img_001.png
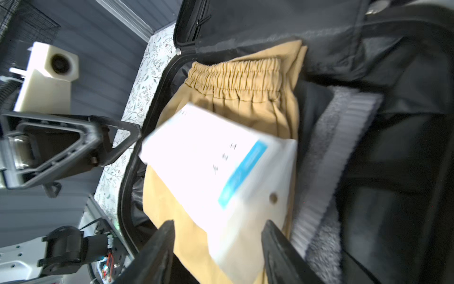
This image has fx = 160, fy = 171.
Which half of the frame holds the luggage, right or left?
Right.
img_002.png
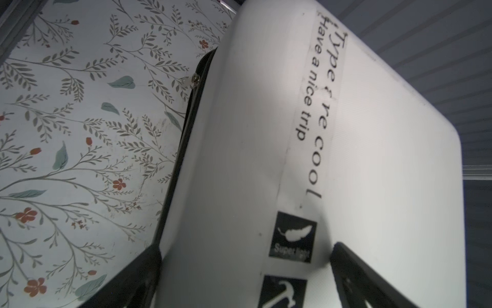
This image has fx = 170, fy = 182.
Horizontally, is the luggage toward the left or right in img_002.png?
Right.
